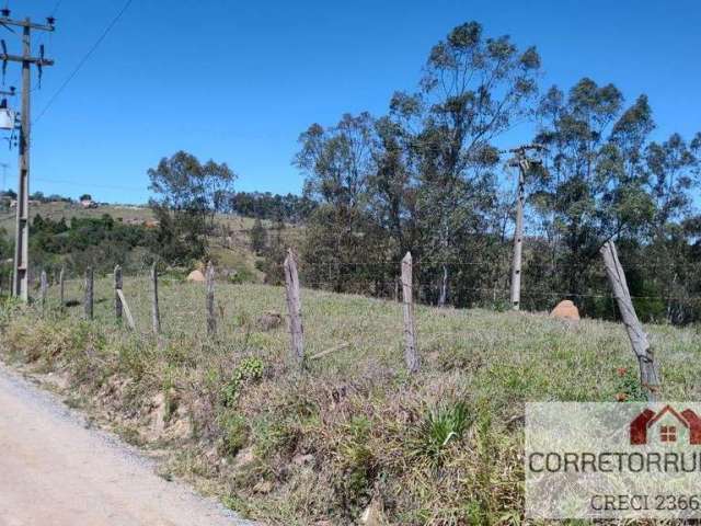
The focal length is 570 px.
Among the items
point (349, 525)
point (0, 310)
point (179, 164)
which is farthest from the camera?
point (179, 164)

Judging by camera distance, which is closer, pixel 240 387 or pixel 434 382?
pixel 434 382

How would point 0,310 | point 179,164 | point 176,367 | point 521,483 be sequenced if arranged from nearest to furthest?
1. point 521,483
2. point 176,367
3. point 0,310
4. point 179,164

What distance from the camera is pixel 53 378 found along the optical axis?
10734mm

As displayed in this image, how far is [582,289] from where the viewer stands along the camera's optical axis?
35.9 meters

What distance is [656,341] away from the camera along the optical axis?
33.6 feet

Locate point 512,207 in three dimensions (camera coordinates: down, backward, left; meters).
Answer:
(-3.44, -35.66, -10.05)

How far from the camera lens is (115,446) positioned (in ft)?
23.1

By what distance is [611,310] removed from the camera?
99.6 ft

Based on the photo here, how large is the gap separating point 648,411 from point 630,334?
25.6 inches

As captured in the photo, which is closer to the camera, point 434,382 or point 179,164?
point 434,382

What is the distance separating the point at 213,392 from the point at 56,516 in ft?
8.58

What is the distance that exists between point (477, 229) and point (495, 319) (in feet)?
68.4

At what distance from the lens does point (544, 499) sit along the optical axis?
4039mm

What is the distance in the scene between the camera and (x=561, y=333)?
1080 cm

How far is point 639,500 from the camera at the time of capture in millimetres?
3861

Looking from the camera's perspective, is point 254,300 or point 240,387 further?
point 254,300

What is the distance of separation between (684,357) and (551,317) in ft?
28.8

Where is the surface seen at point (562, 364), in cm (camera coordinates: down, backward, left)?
(132, -746, -276)

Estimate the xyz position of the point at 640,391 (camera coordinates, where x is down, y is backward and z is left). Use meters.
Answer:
(1.10, -4.89, -2.47)

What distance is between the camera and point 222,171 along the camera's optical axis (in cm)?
5722

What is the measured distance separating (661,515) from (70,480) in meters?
5.21

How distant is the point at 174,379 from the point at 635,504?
6.03 metres
